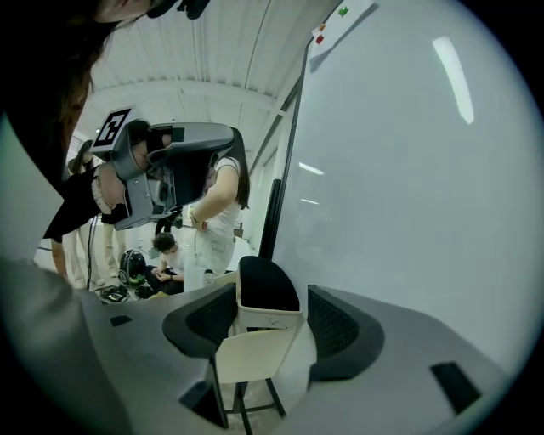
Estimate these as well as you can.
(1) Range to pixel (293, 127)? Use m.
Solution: About 0.226 m
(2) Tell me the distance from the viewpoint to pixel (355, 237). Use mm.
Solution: About 86 mm
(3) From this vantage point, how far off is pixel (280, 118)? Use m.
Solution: About 1.758 m
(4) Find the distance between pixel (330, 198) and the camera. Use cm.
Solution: About 11.8 cm
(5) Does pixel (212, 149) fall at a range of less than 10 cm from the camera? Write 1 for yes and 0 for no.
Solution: 0
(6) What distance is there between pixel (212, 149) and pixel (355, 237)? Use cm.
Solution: About 18.7 cm
